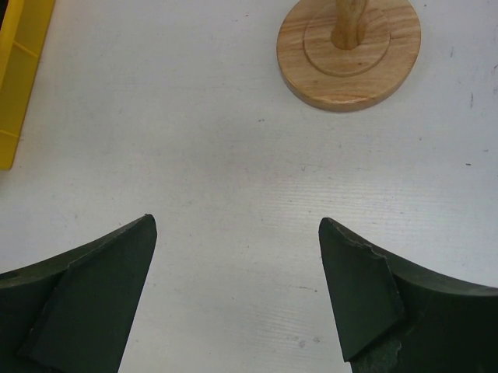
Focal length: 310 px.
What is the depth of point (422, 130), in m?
0.322
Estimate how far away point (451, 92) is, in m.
0.321
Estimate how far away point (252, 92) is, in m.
0.373
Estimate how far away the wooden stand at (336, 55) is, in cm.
33.0
